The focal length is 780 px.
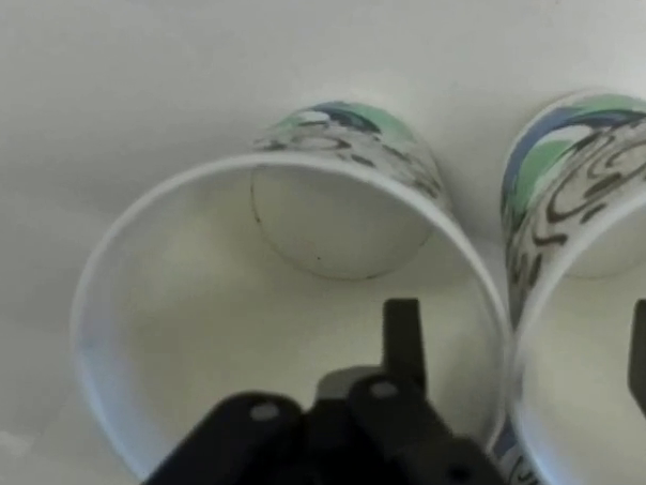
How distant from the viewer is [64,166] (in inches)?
10.48

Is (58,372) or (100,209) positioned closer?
(100,209)

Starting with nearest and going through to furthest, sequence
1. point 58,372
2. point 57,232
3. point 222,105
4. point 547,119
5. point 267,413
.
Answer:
point 267,413, point 547,119, point 222,105, point 57,232, point 58,372

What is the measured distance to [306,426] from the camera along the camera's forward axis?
122 millimetres

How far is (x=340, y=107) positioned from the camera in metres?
0.230

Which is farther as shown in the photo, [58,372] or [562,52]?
[58,372]

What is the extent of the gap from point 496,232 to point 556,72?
0.055m

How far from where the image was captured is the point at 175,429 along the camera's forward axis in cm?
18.2

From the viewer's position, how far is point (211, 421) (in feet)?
0.384

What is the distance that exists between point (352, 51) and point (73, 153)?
98 millimetres

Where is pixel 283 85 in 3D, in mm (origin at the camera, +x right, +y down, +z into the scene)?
(-12, -49, 246)

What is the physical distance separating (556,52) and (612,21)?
18 millimetres

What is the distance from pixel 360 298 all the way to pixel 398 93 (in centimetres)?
6.8

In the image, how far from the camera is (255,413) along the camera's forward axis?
117 mm

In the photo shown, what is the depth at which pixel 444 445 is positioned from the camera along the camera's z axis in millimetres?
101

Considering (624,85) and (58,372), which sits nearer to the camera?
(624,85)

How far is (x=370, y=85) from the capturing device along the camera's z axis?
243 mm

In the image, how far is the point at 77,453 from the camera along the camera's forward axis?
315 millimetres

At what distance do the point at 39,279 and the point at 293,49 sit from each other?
0.405 feet

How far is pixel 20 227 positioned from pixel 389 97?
0.440ft

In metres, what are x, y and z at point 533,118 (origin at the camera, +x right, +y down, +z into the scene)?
(0.066, -0.039, 0.240)

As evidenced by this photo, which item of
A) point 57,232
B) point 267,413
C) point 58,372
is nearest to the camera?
point 267,413

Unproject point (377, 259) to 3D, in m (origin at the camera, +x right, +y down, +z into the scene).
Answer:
(0.018, 0.006, 0.263)
